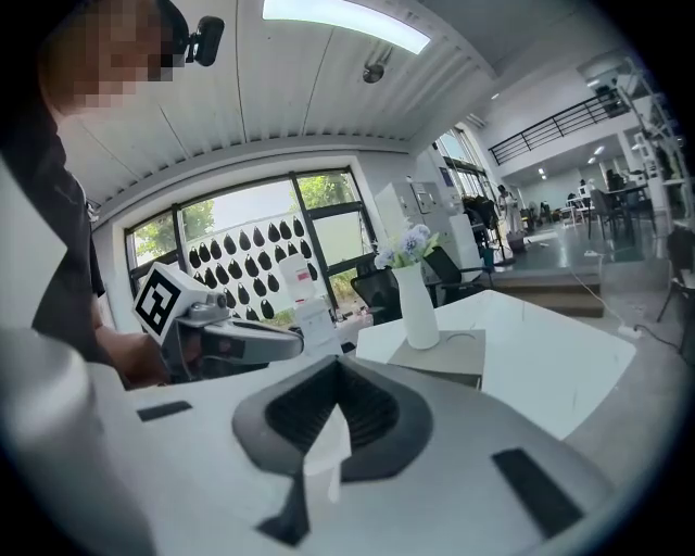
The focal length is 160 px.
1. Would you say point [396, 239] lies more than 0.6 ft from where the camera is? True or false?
true
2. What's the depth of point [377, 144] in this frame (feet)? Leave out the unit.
7.1
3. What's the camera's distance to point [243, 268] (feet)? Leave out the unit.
6.2
